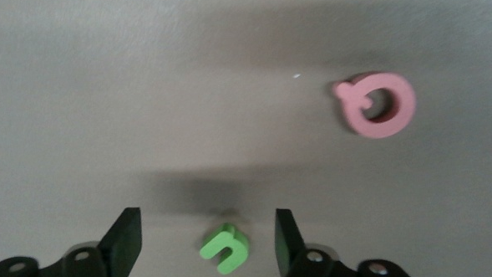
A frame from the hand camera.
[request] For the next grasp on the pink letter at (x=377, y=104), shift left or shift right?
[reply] right
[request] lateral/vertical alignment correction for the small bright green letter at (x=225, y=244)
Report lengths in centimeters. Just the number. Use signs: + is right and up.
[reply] [+0.9, -1.6]
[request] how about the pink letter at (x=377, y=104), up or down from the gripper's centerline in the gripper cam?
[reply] up
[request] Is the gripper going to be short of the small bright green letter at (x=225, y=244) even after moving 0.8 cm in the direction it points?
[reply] yep
